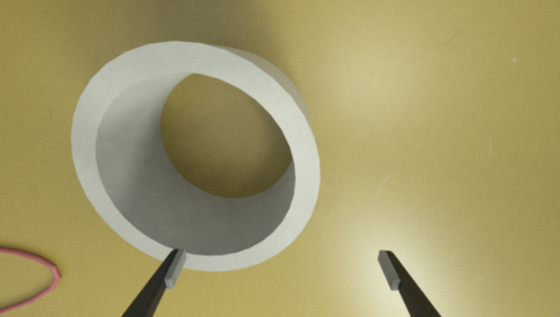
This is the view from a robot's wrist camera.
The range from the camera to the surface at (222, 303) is 18.9 cm.
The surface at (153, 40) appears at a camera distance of 12.2 cm.
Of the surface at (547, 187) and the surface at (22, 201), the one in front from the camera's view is the surface at (547, 187).
